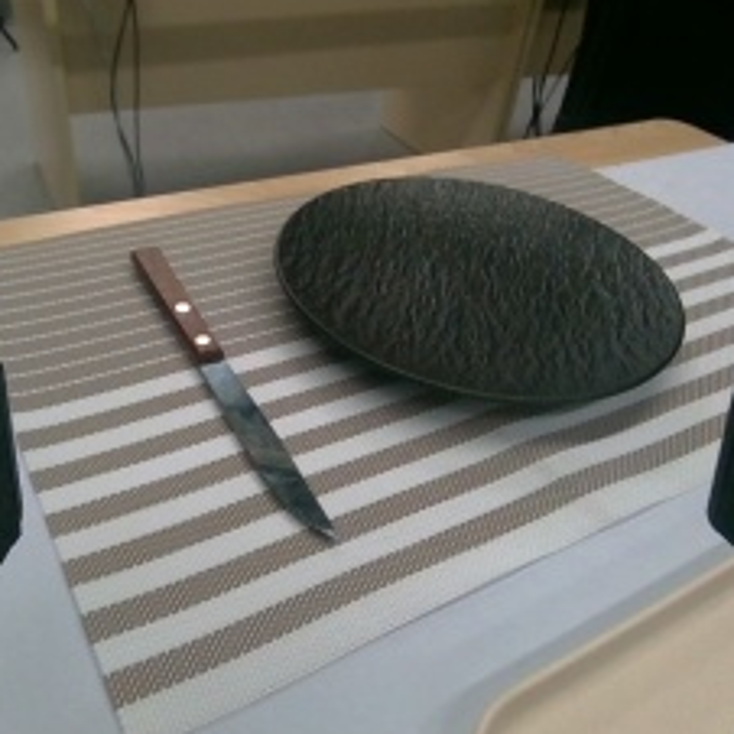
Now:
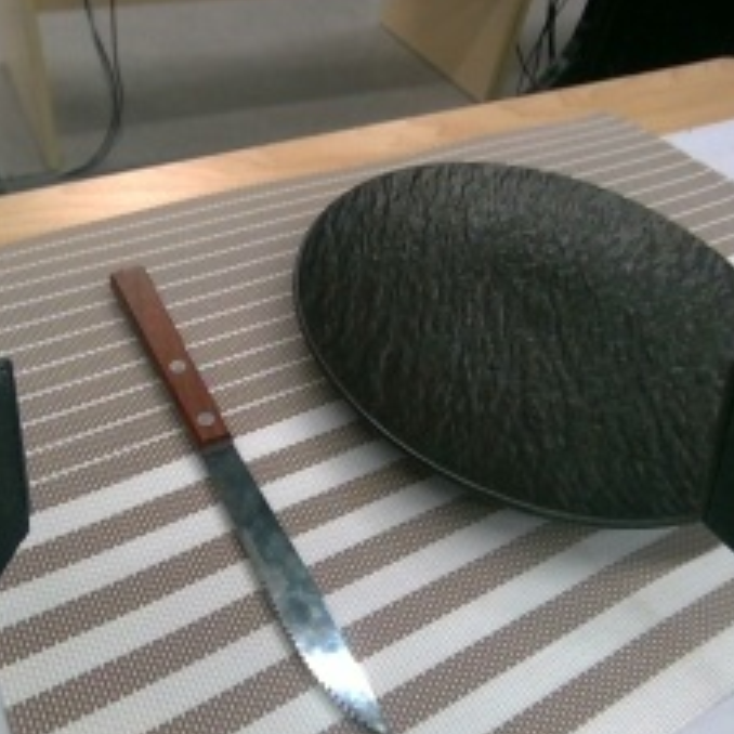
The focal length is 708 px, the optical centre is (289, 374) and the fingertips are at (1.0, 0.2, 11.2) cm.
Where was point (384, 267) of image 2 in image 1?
[349, 248]
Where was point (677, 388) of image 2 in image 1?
[584, 328]
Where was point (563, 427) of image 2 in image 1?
[488, 350]
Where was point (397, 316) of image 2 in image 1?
[359, 279]
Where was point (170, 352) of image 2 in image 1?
[177, 298]
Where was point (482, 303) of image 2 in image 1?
[429, 273]
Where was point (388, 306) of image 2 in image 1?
[351, 272]
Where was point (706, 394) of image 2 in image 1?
[606, 331]
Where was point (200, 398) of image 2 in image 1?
[200, 326]
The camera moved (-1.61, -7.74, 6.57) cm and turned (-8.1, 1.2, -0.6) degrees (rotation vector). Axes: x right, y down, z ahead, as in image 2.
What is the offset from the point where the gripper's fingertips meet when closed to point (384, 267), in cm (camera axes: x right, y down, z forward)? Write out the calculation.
Match in image 1: (349, 248)
Lens distortion: small
Without the rotation = (349, 248) rotated by (8.1, -1.2, 0.6) degrees = (338, 142)
Parallax in y = 142 − 267 = -125 px
Pixels from centre = 142 − 374 = -232 px
Depth = (focal length × move down − pixels from centre × move ahead) / parallax = (708 × (-7.74) − (-232) × 6.57) / (-125) = (-5479.92 − (-1524.24)) / (-125) = -3955.68 / (-125) = 31.6 cm
Right of the camera = (x − centre x) × depth / focal length = (384 − 289) × 31.6 / 708 = 4.2 cm
Down from the camera = (y − centre y) × depth / focal length = (267 − 374) × 31.6 / 708 = -4.8 cm
From the fingertips = (right, down, depth) − fingertips = (4.2, -4.8, 31.6) − (1.0, 0.2, 11.2) = (3.2, -5.0, 20.4) cm
Between the fingers? no
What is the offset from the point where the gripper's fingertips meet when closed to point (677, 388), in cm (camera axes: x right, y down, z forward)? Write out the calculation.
Match in image 1: (584, 328)
Lens distortion: small
Without the rotation = (584, 328) rotated by (8.1, -1.2, 0.6) degrees = (573, 230)
Parallax in y = 230 − 388 = -158 px
Pixels from centre = 230 − 374 = -144 px
Depth = (focal length × move down − pixels from centre × move ahead) / parallax = (708 × (-7.74) − (-144) × 6.57) / (-158) = (-5479.92 − (-946.08)) / (-158) = -4533.84 / (-158) = 28.7 cm
Right of the camera = (x − centre x) × depth / focal length = (677 − 289) × 28.7 / 708 = 15.7 cm
Down from the camera = (y − centre y) × depth / focal length = (388 − 374) × 28.7 / 708 = 0.6 cm
From the fingertips = (right, down, depth) − fingertips = (15.7, 0.6, 28.7) − (1.0, 0.2, 11.2) = (14.7, 0.4, 17.5) cm
Between the fingers? no
